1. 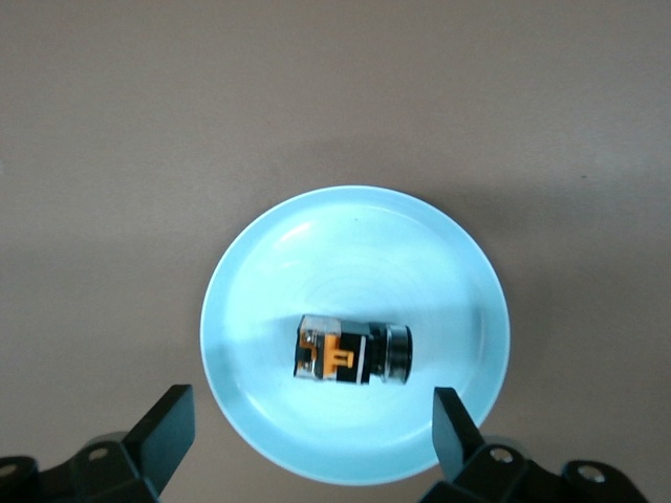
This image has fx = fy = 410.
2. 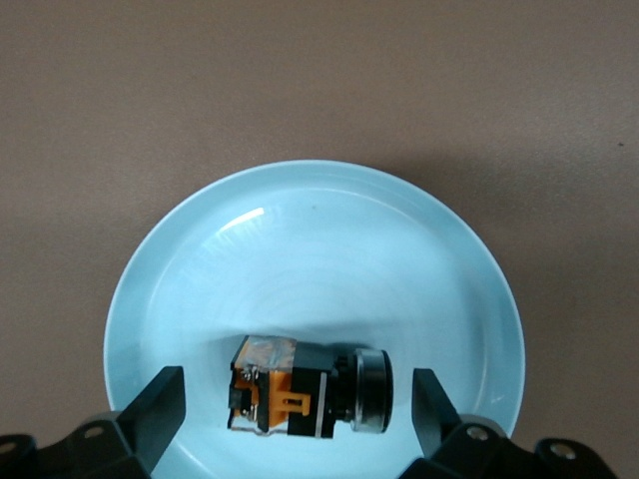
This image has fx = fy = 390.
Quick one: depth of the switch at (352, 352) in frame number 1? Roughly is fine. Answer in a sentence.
I'd estimate 0.23 m.
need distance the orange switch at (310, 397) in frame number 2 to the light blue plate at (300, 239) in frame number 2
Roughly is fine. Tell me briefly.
0.07 m
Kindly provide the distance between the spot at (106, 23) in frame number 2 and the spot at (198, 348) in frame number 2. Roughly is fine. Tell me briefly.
Around 0.15 m.
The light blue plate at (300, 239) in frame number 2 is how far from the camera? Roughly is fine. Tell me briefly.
Depth: 0.18 m.
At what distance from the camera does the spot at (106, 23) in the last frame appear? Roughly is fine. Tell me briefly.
Depth: 0.17 m.
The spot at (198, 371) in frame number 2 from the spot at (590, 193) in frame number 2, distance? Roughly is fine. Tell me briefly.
0.20 m or so.
